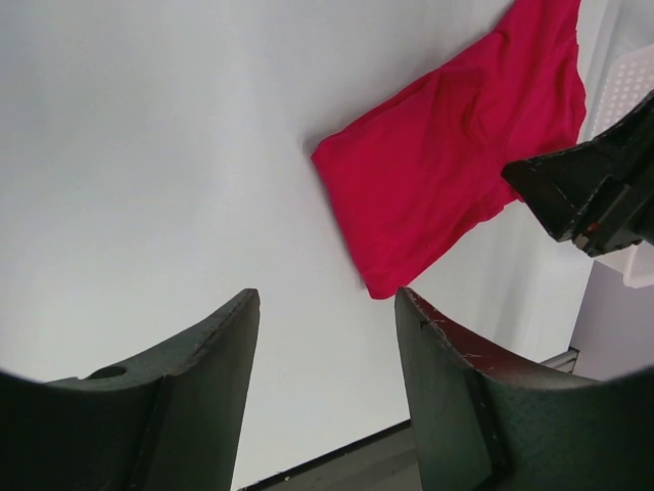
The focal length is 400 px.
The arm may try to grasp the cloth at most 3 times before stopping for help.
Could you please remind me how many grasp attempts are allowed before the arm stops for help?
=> 3 attempts
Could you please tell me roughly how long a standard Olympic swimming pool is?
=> About 50 metres
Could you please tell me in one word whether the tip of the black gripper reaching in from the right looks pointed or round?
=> Pointed
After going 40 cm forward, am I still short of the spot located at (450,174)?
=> No
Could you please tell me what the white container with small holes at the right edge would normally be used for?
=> It would normally be used for holding or storing things.
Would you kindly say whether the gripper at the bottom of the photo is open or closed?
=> The gripper at the bottom is open.
